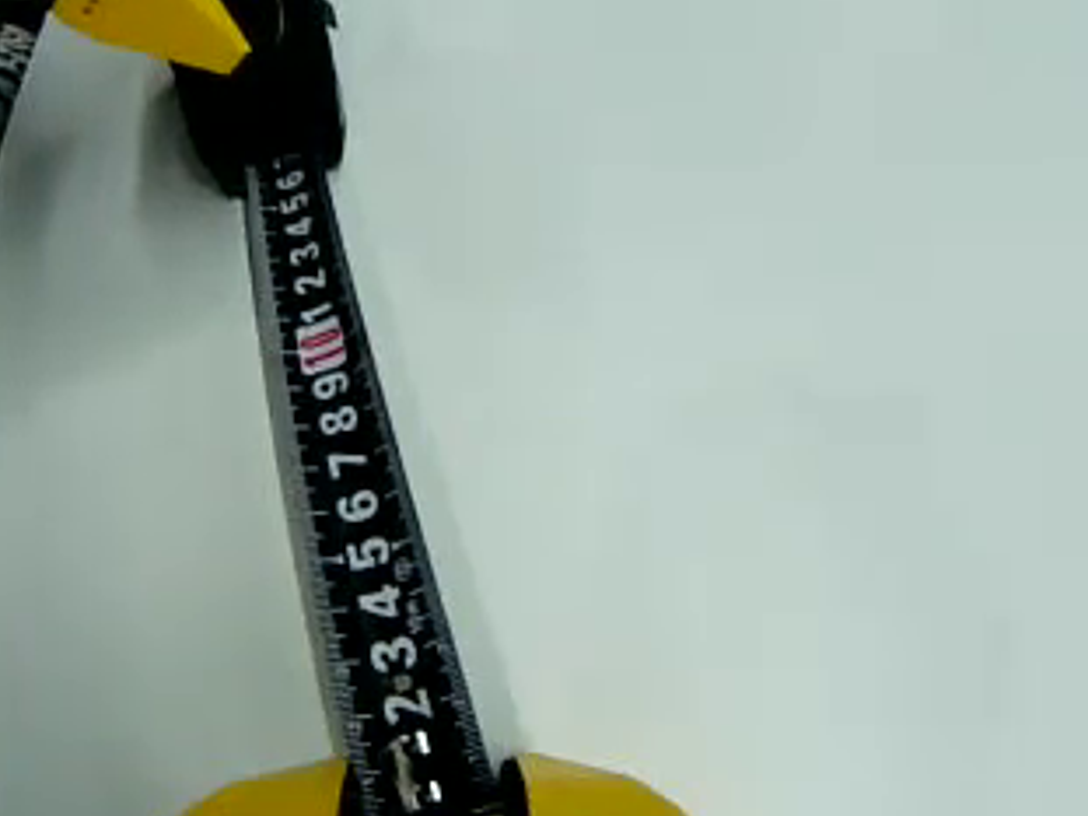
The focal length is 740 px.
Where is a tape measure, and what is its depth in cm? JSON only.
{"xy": [400, 702], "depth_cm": 12.0}
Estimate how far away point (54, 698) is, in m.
0.14
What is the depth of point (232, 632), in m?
0.15
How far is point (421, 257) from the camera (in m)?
0.19
